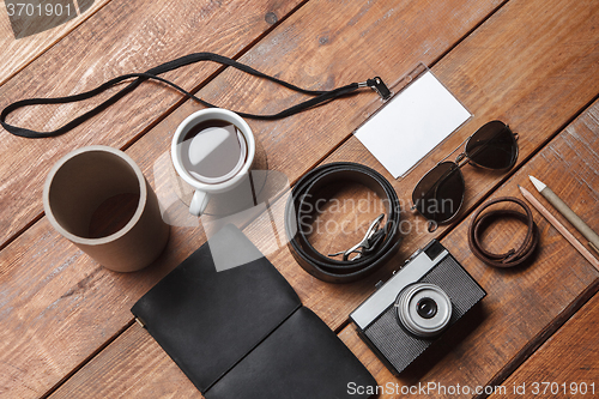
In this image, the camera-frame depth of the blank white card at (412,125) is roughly 25.4 inches.
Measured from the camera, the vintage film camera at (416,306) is 23.0 inches away.
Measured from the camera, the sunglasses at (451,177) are 25.1 inches away.
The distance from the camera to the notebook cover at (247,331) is 24.0 inches.
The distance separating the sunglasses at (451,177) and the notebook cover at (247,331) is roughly 9.1 inches.
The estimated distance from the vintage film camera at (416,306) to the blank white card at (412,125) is 6.7 inches.
